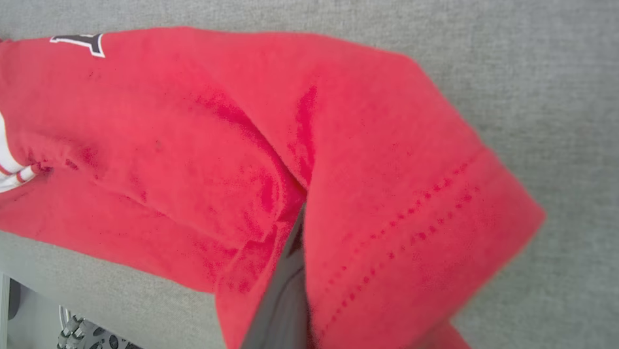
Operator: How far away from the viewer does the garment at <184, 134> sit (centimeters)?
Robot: 17.1
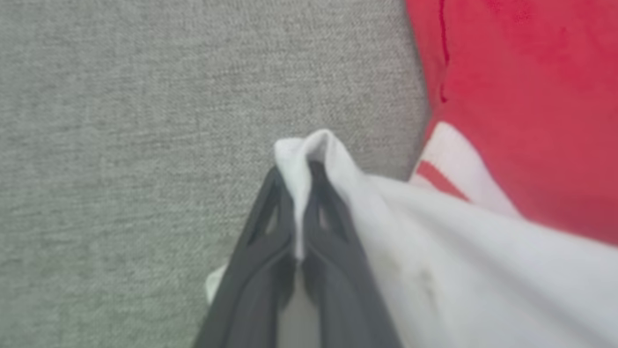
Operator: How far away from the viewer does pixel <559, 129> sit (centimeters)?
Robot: 11.3
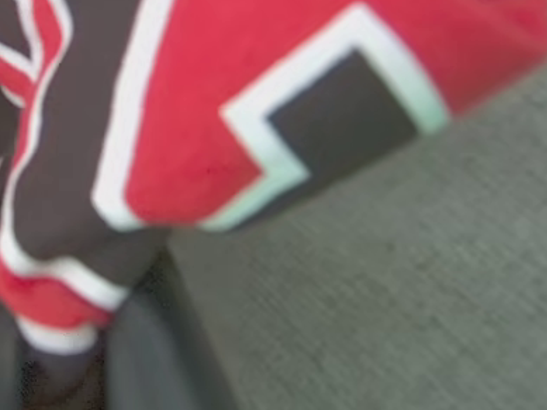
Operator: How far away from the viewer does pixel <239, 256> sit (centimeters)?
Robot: 16.1
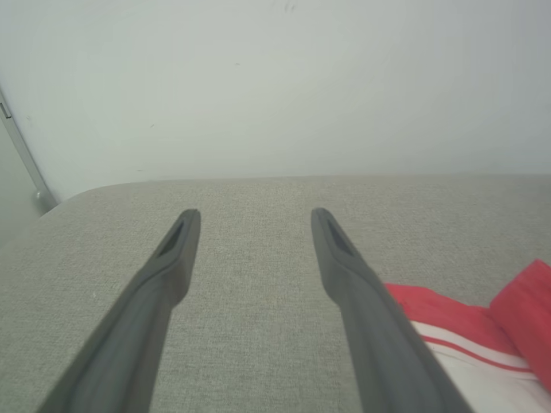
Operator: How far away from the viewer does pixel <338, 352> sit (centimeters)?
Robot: 20.2
